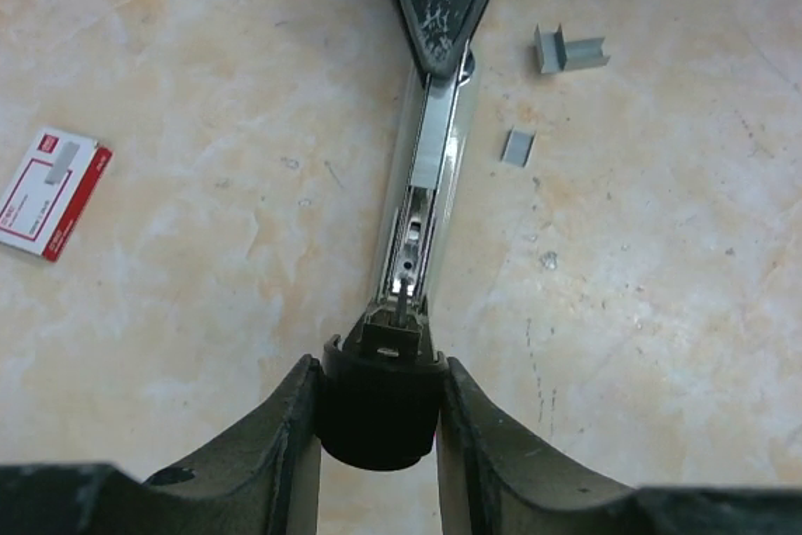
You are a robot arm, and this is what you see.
Operator: What's the real length of the red-and-white box, longest dimension?
Robot: 6.7cm
Operator: Tell me the width of the red-and-white box in the real world.
Robot: 4.0cm
Operator: How far does the red-and-white box lie from the point of view of this shot?
Robot: 28.8cm
